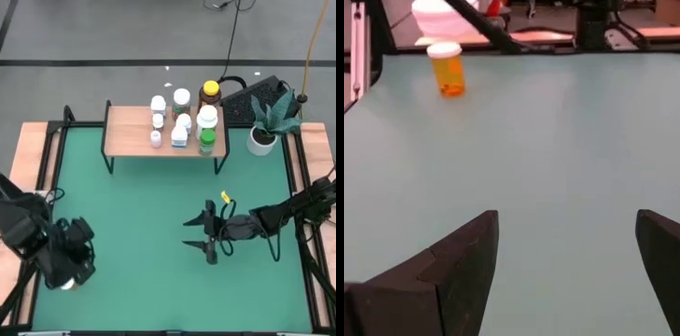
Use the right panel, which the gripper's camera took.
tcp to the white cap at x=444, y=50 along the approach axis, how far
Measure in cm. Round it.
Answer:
34 cm.
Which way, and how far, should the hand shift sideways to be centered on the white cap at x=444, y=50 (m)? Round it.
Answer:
My estimate is 0.14 m left.
